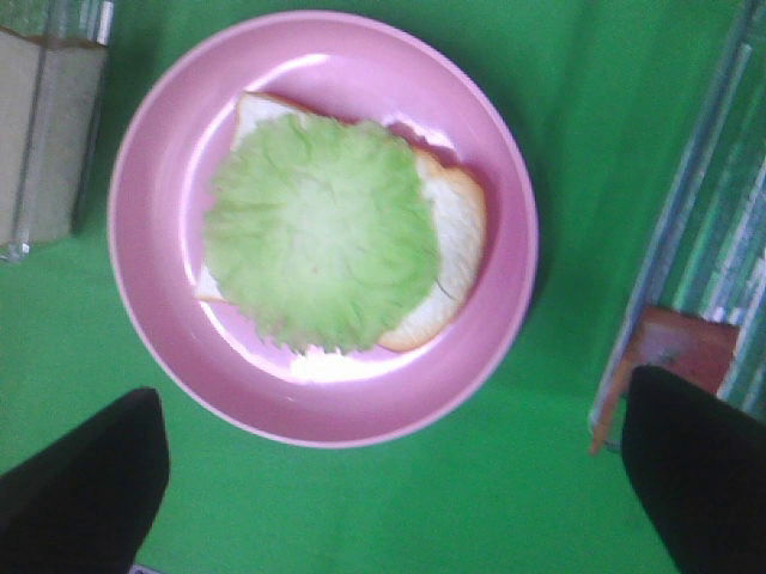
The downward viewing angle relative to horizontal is 72 degrees.
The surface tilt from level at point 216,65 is 59 degrees.
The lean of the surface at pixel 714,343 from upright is 81 degrees.
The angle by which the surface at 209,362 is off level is 47 degrees.
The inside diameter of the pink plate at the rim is 8 inches.
